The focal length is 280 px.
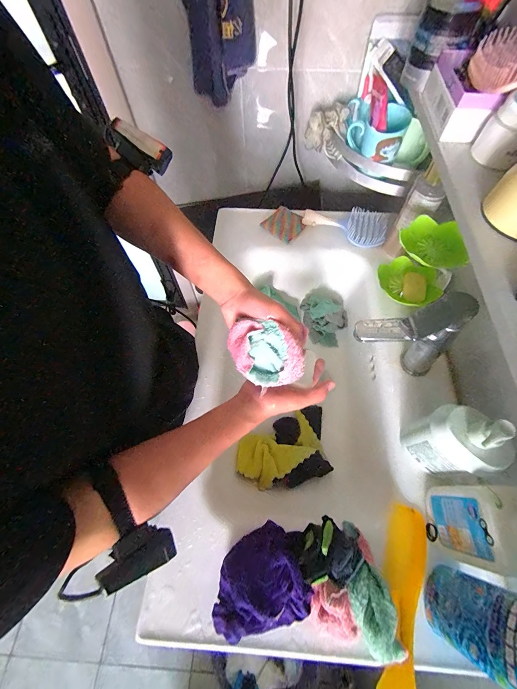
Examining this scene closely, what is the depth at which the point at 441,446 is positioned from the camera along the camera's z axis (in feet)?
1.170

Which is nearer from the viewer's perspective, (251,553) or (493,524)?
(493,524)

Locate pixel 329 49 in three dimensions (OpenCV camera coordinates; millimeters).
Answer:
(146, -606, 571)

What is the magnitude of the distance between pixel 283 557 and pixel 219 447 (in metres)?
0.155

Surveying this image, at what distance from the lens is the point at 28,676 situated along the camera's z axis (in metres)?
0.882

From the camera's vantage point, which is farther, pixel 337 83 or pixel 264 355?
pixel 337 83

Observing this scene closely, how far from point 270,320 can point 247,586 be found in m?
0.315

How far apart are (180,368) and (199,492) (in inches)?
7.56

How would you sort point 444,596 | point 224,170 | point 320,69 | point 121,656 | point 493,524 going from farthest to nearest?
point 121,656, point 224,170, point 320,69, point 444,596, point 493,524

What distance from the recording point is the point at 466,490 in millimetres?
332

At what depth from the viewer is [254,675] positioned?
0.726m

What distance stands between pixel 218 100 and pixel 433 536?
2.905ft

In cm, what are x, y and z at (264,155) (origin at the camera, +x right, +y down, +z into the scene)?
(1.4, -51.6, 76.0)

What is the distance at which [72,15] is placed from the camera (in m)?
0.547

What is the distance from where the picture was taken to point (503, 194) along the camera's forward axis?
10.88 inches

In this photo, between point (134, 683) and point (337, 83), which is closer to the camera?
point (337, 83)

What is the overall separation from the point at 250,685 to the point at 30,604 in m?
0.848

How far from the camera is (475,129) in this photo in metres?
0.348

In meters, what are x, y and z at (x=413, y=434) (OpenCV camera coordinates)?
(0.221, 0.129, 0.400)

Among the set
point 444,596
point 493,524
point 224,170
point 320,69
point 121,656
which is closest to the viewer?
point 493,524

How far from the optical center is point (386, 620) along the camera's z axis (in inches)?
12.21

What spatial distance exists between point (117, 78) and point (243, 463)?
33.89 inches

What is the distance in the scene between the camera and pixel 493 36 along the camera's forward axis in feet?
1.074
